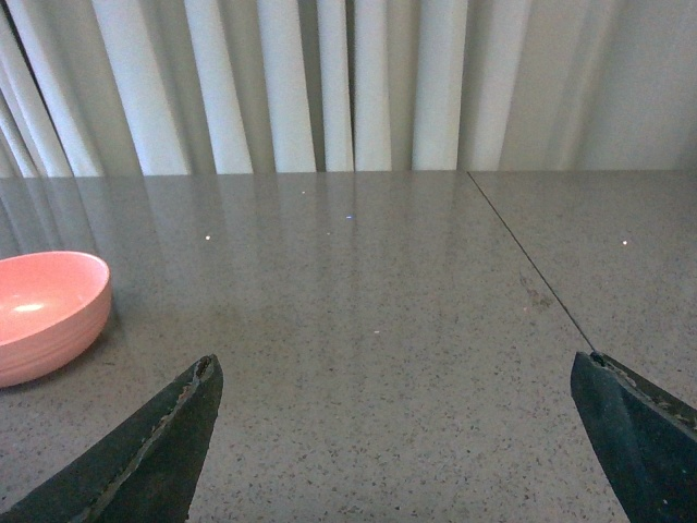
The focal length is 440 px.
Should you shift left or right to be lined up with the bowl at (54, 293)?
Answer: left
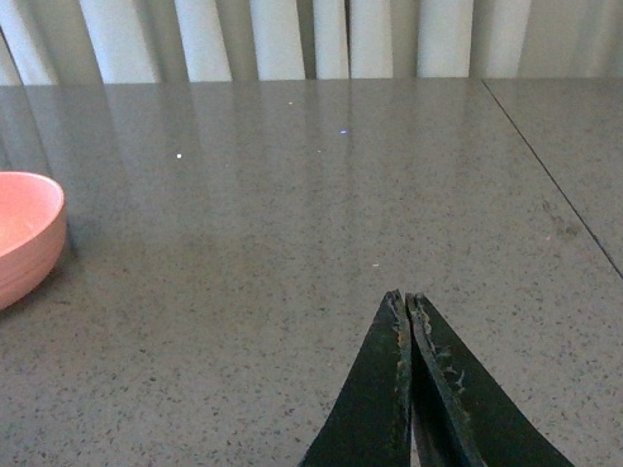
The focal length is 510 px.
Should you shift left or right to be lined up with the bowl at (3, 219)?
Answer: left
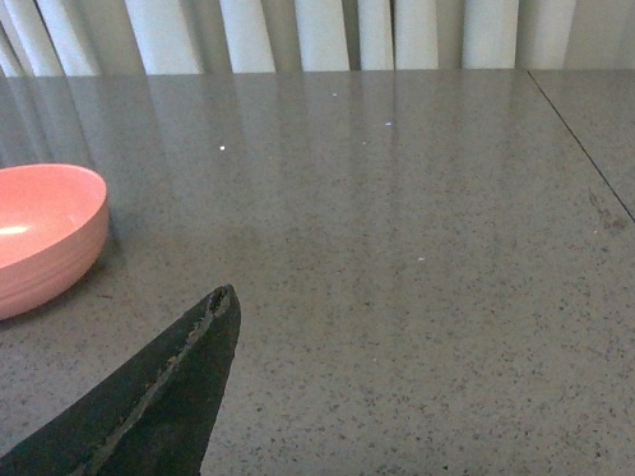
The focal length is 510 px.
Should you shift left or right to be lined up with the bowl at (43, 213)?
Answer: left
